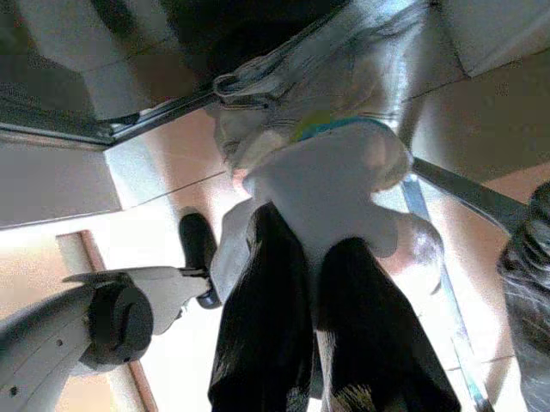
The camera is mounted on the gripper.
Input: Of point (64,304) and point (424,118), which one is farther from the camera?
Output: Point (424,118)
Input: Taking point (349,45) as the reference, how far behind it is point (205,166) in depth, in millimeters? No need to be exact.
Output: About 137 mm
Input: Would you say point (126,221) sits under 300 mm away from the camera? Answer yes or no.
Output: No
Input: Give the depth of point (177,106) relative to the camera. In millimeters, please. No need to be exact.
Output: About 667 mm
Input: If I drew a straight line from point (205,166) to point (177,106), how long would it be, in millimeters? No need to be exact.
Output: About 127 mm
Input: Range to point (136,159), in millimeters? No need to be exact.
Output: About 696 mm
